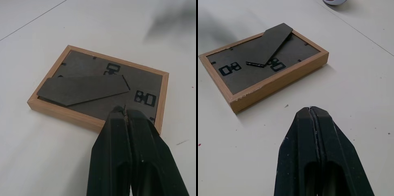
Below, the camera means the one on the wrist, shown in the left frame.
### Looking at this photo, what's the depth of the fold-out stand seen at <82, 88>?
About 17.7 cm from the camera.

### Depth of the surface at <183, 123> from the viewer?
17.9 cm.

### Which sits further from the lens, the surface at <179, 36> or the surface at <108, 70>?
The more distant is the surface at <179, 36>.

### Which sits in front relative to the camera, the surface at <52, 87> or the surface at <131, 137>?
The surface at <131, 137> is the nearer one.

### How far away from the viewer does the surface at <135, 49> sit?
Estimated at 25.8 cm.

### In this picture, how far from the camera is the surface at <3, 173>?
15.7 cm or so.

